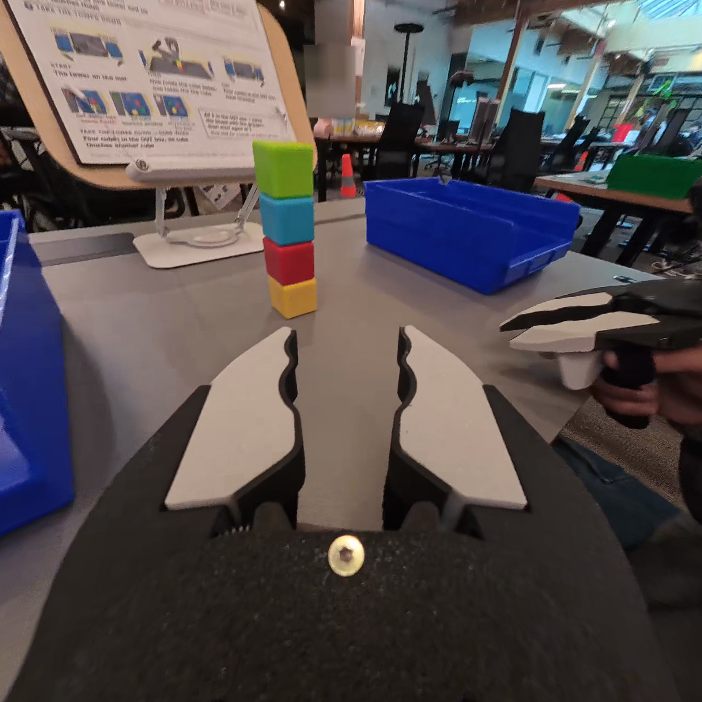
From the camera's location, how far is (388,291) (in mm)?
417

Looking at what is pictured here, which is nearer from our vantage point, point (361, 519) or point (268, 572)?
point (268, 572)

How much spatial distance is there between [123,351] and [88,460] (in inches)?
4.83

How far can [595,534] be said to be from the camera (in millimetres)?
56

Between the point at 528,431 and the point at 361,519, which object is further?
the point at 361,519

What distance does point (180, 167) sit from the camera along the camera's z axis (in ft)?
1.171

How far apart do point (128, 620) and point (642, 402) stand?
350 mm

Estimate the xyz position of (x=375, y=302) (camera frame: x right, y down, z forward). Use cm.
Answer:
(3.3, -6.4, 38.9)

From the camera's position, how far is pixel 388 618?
42 millimetres

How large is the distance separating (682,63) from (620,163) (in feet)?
21.940

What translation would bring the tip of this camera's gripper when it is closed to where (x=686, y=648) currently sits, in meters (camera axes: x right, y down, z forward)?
(0.217, 0.201, 0.046)

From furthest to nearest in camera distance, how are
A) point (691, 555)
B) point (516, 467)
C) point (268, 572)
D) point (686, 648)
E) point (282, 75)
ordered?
1. point (282, 75)
2. point (691, 555)
3. point (686, 648)
4. point (516, 467)
5. point (268, 572)

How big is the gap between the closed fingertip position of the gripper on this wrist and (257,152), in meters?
0.221

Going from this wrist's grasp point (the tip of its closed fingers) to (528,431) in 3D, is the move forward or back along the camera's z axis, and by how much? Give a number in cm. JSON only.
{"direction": "back", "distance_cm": 6.7}

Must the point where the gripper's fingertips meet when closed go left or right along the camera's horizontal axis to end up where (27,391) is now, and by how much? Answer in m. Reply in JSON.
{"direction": "left", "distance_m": 0.168}

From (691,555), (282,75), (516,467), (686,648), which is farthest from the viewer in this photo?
(282,75)

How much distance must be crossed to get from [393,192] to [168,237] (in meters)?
0.388

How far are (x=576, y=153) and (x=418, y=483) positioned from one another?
6324 millimetres

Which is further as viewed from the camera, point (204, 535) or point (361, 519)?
point (361, 519)

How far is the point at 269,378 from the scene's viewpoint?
0.307 feet

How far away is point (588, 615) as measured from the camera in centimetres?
4.6

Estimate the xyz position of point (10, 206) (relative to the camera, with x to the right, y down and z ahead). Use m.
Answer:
(-1.746, -0.743, 1.510)

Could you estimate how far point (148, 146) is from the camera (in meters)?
0.351

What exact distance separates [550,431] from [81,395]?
37.9 centimetres

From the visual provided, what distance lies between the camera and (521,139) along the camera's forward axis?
6.132 feet

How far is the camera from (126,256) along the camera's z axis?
463 millimetres

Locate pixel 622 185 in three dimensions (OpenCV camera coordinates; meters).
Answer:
(1.191, -0.727, 1.294)
